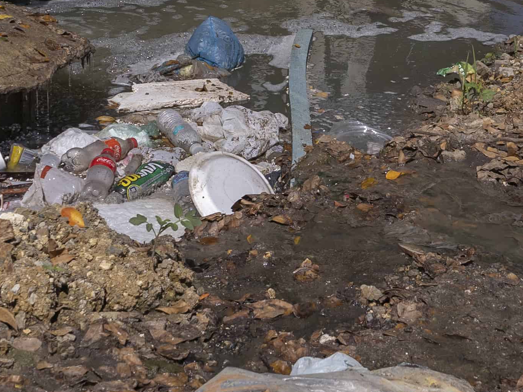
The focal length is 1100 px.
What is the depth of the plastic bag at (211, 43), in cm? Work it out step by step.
Endpoints: (193, 31), (244, 61)
Physical size ~ 30.5 cm
Size in the image = sqrt((244 - 193)**2 + (61 - 31)**2) = 59 px
Depth = focal length * physical size / size in the image = 1100 * 30.5 / 59 = 568.6 cm
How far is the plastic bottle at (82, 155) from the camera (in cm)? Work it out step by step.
Endpoints: (60, 162), (105, 147)
Physical size ~ 19.6 cm
Size in the image = sqrt((105 - 60)**2 + (162 - 147)**2) = 47 px
Depth = focal length * physical size / size in the image = 1100 * 19.6 / 47 = 458.7 cm
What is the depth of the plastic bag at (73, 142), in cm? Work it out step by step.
Endpoints: (41, 153), (91, 133)
Physical size ~ 22.5 cm
Size in the image = sqrt((91 - 41)**2 + (153 - 133)**2) = 54 px
Depth = focal length * physical size / size in the image = 1100 * 22.5 / 54 = 458.3 cm
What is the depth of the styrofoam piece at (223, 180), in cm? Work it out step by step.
Endpoints: (195, 208), (262, 173)
Physical size ~ 29.5 cm
Size in the image = sqrt((262 - 195)**2 + (208 - 173)**2) = 76 px
Depth = focal length * physical size / size in the image = 1100 * 29.5 / 76 = 427.0 cm
